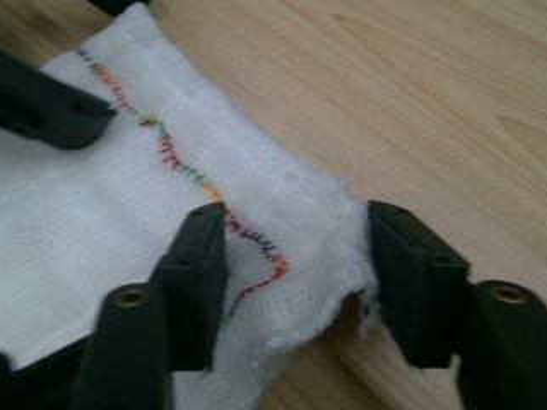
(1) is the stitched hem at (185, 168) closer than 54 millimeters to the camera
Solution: no
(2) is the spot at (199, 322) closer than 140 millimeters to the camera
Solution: yes
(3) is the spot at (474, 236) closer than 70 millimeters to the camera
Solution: no
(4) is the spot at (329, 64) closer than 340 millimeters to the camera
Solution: yes
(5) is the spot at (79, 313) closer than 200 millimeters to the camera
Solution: yes
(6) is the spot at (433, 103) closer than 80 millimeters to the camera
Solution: no
